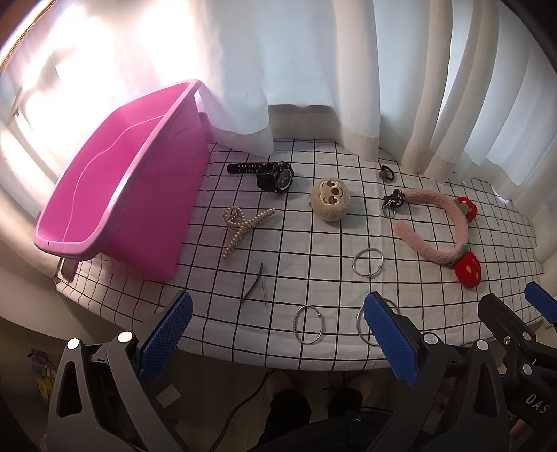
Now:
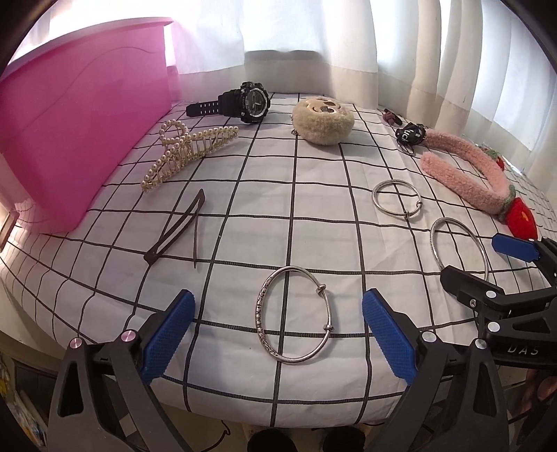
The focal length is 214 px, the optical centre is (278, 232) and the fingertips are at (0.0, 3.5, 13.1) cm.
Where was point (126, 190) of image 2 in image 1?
[205, 251]
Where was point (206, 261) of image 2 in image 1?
[270, 302]
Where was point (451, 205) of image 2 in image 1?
[407, 261]
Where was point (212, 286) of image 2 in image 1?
[274, 314]
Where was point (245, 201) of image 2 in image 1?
[285, 267]
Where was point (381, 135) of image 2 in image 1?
[372, 198]
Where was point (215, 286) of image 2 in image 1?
[276, 314]
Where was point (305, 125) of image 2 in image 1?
[318, 212]
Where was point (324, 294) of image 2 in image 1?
[321, 317]
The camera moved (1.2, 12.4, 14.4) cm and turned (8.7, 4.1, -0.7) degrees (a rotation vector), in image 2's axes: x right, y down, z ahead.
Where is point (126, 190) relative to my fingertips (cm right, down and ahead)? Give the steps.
Same point in image 1: (205, 251)
Lens distortion: too large to triangulate
Estimated depth: about 17.8 cm
Right of the camera: about -15.8 cm
Down from the camera: about -4.4 cm
Offset = (right, down, depth) - fingertips = (-15.8, -4.4, 17.8) - (0.0, 3.5, 13.1) = (-15.8, -7.9, 4.7) cm
Between the fingers? no
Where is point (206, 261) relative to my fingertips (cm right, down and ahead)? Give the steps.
Same point in image 1: (270, 302)
Lens distortion: small
Without the rotation = (270, 302) rotated by (-8.7, -4.1, 0.7) degrees = (252, 340)
Parallax in y = 340 - 261 = 79 px
Pixels from centre = 340 - 232 = 108 px
Depth = (focal length * move down - pixels from centre * move ahead) / parallax = (214 * 12.4 - 108 * 14.4) / 79 = (2653.6 - 1555.2) / 79 = 1098.4 / 79 = 13.9 cm
Right of the camera: about -4.9 cm
Down from the camera: about 2.0 cm
Offset = (right, down, depth) - fingertips = (-4.9, 2.0, 13.9) - (0.0, 3.5, 13.1) = (-4.9, -1.5, 0.8) cm
Between the fingers? maybe
